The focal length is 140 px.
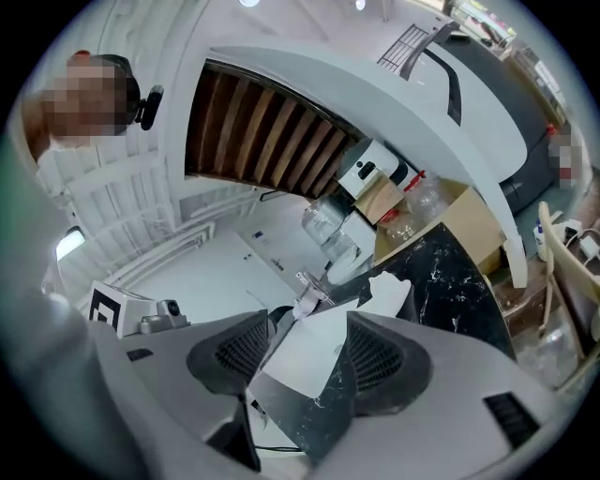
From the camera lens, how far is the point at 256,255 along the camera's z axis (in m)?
2.813

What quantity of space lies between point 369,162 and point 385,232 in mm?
584

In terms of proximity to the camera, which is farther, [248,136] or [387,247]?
[248,136]

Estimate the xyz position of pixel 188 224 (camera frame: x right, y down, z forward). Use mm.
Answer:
(-1755, -294, 1822)

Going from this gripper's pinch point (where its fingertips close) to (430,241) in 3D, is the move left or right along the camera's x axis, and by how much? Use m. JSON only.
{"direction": "right", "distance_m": 0.329}

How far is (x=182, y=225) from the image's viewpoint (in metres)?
1.725

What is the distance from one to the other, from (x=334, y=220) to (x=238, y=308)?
2013mm

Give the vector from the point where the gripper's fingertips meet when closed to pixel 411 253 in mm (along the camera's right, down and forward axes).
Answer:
(301, -26, 226)

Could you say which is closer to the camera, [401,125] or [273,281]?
[401,125]

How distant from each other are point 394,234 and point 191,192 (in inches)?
90.94

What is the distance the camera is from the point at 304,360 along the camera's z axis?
37.4 cm

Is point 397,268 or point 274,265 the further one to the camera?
point 274,265

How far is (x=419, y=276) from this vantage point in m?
0.250

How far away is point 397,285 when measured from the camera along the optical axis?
9.95 inches

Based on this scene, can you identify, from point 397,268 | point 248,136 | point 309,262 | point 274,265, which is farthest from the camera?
point 309,262

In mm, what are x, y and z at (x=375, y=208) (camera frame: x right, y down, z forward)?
(526, -256, 955)

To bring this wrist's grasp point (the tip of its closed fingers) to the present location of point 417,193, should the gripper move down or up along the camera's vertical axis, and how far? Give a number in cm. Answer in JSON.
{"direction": "up", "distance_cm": 36.7}

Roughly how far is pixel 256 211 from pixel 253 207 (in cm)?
35.6

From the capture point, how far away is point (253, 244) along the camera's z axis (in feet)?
9.618

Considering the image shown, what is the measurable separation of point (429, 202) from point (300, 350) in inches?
40.00

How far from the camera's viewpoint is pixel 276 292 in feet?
8.430

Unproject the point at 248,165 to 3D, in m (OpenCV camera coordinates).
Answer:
(-0.734, -1.057, 1.704)

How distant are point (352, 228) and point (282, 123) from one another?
1460 millimetres

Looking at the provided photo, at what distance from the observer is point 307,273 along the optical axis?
611 millimetres

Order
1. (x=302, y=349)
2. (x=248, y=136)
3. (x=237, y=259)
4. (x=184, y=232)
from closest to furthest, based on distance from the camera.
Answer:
(x=302, y=349), (x=248, y=136), (x=184, y=232), (x=237, y=259)

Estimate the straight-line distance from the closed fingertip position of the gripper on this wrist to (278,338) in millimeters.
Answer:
756

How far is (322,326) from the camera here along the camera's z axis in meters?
0.452
